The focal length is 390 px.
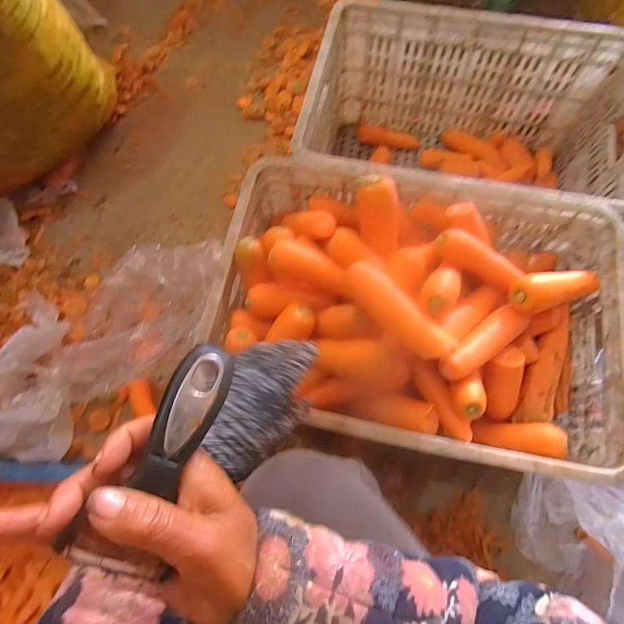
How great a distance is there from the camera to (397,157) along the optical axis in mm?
848

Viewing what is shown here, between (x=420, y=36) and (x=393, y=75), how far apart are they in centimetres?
8.6

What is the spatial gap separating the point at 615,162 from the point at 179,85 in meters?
0.910

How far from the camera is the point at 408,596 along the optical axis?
233 millimetres

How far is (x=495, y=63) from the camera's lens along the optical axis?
67.6 centimetres

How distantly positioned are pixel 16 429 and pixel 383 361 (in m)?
0.663

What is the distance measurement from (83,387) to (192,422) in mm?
650

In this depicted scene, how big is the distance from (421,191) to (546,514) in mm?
564

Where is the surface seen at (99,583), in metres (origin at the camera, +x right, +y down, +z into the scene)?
(-0.145, 0.185, 0.266)

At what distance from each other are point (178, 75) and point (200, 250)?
479mm

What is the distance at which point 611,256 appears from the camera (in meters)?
0.488

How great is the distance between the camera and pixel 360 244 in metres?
0.492

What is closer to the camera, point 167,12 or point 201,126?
point 201,126

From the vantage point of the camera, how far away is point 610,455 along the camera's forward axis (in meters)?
0.441

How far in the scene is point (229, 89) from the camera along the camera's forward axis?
0.928 meters

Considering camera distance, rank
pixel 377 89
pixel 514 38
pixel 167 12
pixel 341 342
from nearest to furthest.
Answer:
pixel 341 342, pixel 514 38, pixel 377 89, pixel 167 12

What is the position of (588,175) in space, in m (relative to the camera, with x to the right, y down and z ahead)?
(0.471, -0.233, 0.647)

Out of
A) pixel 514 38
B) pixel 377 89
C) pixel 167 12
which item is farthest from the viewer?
pixel 167 12

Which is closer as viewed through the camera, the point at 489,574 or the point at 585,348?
the point at 489,574

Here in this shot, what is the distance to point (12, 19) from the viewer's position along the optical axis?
0.587m

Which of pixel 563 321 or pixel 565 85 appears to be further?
pixel 565 85

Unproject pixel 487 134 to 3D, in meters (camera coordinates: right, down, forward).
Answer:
(0.370, -0.374, 0.806)

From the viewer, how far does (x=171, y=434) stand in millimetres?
204
